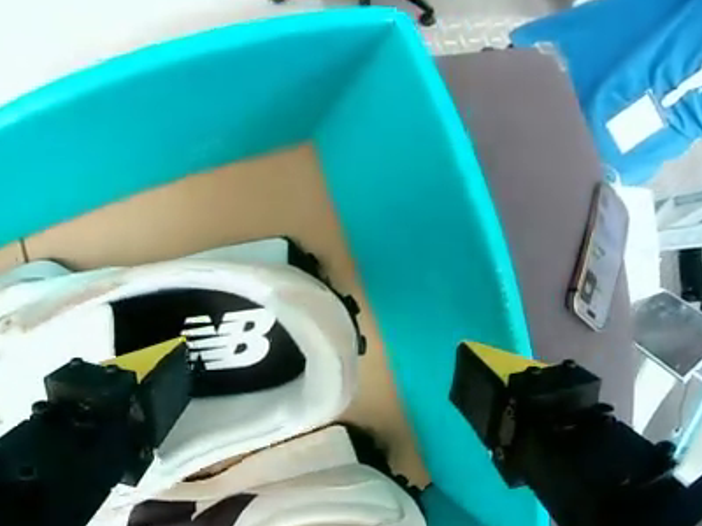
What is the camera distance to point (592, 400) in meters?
0.068

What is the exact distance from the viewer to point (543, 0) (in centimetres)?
143.7

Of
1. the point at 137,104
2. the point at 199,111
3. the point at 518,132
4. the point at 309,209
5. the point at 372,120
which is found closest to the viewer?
the point at 137,104

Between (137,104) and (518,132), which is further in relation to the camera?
(518,132)

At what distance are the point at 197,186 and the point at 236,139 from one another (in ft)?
0.168

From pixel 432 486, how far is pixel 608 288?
0.859 feet

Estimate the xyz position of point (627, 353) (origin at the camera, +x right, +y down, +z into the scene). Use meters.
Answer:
(0.351, 0.128, 0.364)

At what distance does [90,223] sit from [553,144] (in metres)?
0.398

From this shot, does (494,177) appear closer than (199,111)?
No

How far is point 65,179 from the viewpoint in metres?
0.127

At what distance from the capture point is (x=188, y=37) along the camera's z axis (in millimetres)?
83

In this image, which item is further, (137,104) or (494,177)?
(494,177)

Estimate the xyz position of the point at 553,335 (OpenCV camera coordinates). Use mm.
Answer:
(193, 75, 312)

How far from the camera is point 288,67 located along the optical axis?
11.5cm

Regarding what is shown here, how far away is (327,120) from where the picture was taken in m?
0.193

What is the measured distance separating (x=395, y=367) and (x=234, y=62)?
8.26 inches

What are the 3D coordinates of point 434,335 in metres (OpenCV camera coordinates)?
(0.041, 0.036, 0.177)

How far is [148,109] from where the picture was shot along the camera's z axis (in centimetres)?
10.4

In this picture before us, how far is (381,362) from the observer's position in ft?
0.816

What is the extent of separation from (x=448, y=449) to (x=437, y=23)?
1463 millimetres

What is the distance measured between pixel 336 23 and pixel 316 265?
15.4cm

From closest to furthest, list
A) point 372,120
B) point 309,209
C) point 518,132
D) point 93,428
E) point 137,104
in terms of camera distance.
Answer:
point 93,428 < point 137,104 < point 372,120 < point 309,209 < point 518,132

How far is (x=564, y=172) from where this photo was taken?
0.319 meters
